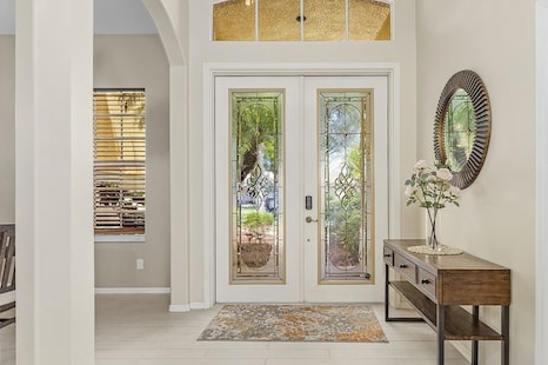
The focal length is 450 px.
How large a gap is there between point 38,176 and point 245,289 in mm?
2877

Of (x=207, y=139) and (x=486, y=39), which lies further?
(x=207, y=139)

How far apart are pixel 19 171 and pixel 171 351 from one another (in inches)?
71.0

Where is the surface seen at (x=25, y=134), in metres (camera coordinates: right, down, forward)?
(-1.11, -0.21, 2.09)

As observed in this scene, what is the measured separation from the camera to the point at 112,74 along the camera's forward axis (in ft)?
17.4

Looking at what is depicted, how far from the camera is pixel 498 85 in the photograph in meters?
2.60

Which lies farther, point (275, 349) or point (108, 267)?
point (108, 267)

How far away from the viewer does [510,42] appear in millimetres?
2432

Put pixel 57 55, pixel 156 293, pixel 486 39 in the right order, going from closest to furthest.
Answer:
pixel 57 55, pixel 486 39, pixel 156 293

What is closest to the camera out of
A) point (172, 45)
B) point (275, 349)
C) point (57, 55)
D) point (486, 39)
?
point (57, 55)

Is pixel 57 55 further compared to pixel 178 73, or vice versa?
pixel 178 73

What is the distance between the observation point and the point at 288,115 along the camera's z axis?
460cm

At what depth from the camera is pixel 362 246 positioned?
4563 millimetres

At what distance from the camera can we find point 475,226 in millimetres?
2904

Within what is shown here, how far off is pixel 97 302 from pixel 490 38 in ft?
14.6

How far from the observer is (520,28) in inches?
91.6

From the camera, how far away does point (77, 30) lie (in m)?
2.29

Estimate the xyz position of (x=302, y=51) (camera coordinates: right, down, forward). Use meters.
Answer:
(0.29, -1.31, 4.50)

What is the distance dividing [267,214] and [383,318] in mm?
1540

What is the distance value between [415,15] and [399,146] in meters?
1.33

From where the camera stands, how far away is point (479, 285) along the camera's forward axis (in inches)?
95.1

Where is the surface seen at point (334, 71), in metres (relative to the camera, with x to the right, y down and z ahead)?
(0.61, -1.11, 4.48)

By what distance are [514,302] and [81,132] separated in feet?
8.08
